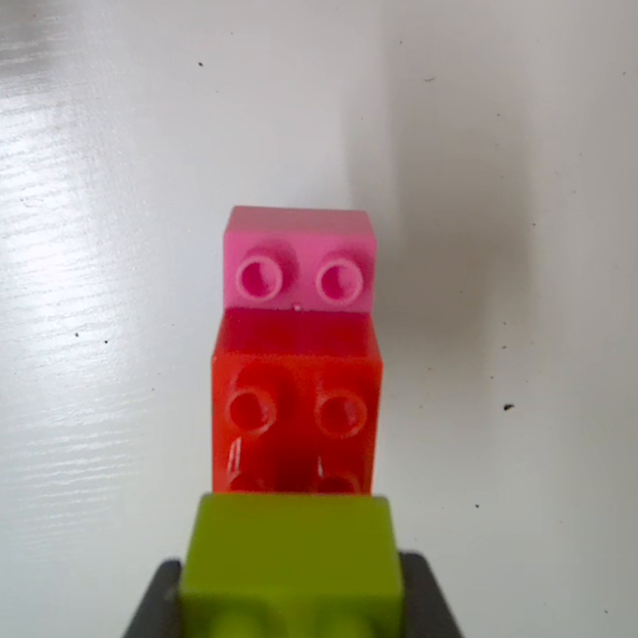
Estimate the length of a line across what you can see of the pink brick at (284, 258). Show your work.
True span: about 2.9 cm
Edge pixels: (225, 256), (375, 262)
Span in pixels = sqrt((375 - 225)^2 + (262 - 256)^2) = 150 px
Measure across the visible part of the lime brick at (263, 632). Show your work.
True span: about 2.9 cm
Edge pixels: (185, 631), (399, 635)
Span in pixels = sqrt((399 - 185)^2 + (635 - 631)^2) = 214 px
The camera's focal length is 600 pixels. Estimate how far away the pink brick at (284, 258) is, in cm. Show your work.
Depth = focal length * true span / span in pixels = 600 * 2.9 / 150 = 11.6 cm
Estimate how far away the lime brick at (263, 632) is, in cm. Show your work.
Depth = focal length * true span / span in pixels = 600 * 2.9 / 214 = 8.1 cm
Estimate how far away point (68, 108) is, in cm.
20.6
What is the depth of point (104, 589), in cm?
27.6
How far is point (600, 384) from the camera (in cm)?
24.4
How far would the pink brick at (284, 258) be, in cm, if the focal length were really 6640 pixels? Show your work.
Depth = focal length * true span / span in pixels = 6640 * 2.9 / 150 = 128.4 cm
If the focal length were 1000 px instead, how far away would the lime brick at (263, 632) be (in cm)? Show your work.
Depth = focal length * true span / span in pixels = 1000 * 2.9 / 214 = 13.6 cm
